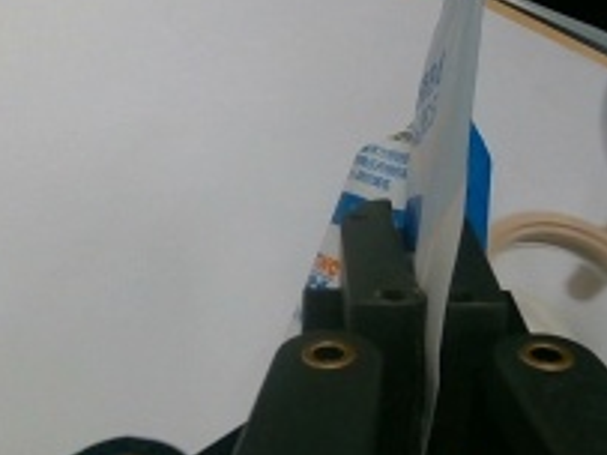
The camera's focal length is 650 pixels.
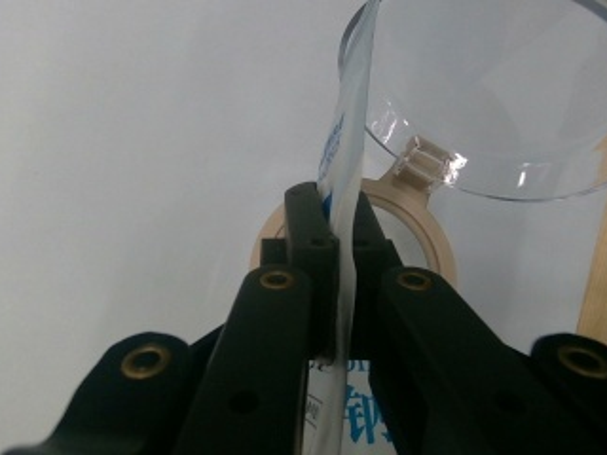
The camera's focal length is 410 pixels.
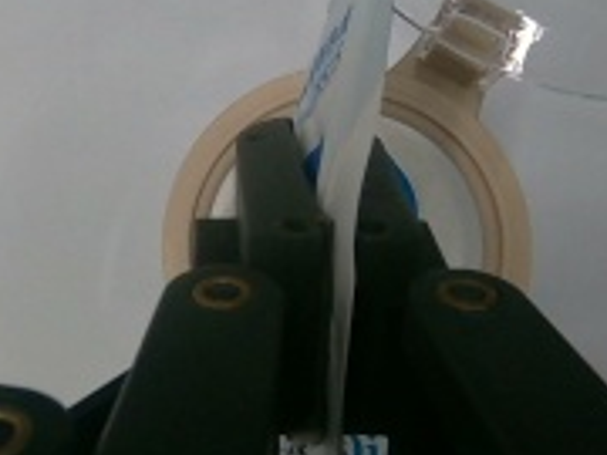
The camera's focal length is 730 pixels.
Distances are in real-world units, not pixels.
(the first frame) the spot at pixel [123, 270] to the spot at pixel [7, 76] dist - 13.8 cm
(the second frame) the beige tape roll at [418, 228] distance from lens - 15.9 cm
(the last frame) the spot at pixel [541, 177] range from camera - 25.2 cm
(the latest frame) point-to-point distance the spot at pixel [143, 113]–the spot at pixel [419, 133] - 12.1 cm
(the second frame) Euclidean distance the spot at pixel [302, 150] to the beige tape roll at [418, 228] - 12.1 cm
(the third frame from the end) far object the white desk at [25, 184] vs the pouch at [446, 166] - the white desk
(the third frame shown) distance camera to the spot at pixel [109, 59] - 25.2 cm
